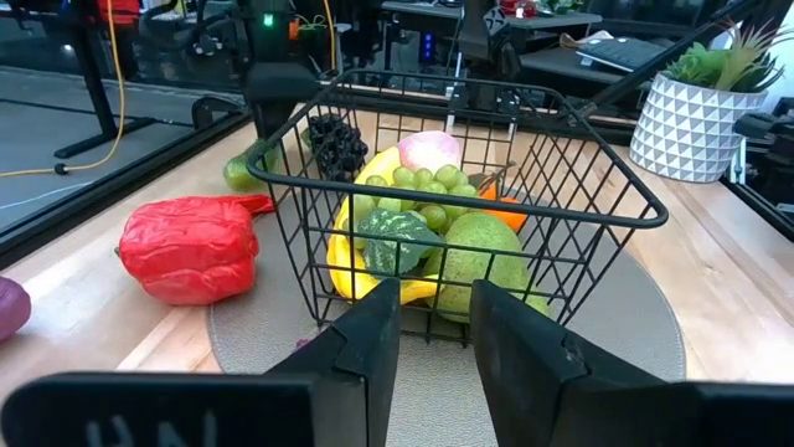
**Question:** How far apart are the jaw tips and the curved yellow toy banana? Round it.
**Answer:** 15 centimeters in a straight line.

